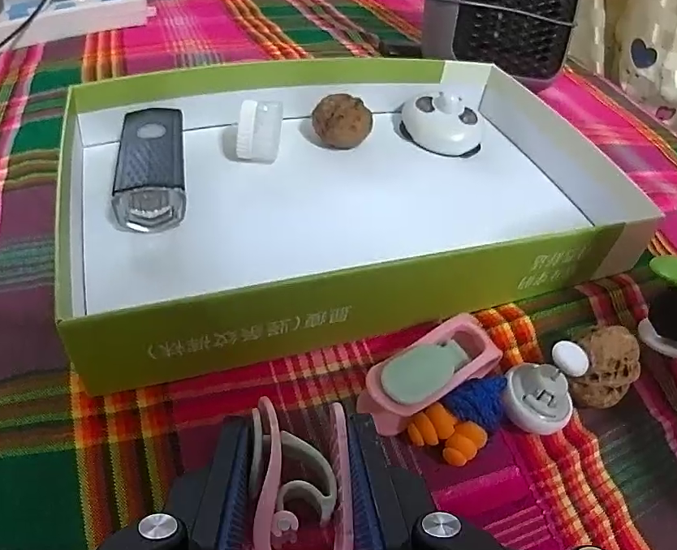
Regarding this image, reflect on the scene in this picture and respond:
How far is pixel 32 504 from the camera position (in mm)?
108

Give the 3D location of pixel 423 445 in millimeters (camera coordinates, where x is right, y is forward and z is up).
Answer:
(25, 136, -48)

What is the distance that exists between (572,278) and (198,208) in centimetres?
15.7

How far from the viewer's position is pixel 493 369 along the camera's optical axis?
16.2 cm

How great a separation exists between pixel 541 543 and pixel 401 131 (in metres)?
0.210

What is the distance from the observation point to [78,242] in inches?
6.52

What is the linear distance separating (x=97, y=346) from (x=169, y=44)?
0.292 m

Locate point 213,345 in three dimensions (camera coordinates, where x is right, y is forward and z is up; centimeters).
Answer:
(-3.5, 13.6, -2.0)

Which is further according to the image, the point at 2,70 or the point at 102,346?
the point at 2,70

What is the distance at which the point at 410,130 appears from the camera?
10.12 inches

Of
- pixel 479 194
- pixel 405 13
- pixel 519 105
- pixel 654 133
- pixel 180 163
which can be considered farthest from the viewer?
pixel 405 13

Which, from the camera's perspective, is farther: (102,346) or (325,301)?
(325,301)

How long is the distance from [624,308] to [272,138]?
0.570 feet

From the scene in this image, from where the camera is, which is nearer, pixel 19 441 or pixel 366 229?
pixel 19 441

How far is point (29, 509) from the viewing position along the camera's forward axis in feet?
0.349

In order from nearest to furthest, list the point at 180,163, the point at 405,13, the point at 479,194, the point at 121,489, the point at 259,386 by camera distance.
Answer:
the point at 121,489, the point at 259,386, the point at 180,163, the point at 479,194, the point at 405,13

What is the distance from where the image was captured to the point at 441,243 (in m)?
0.206

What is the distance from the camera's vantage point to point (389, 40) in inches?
15.36

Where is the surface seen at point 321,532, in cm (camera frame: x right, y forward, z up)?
(-0.3, 11.9, -6.7)

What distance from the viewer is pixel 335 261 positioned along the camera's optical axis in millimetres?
189

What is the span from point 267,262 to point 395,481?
108 mm

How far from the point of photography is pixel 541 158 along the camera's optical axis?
262 millimetres

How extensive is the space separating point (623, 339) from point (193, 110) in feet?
0.695
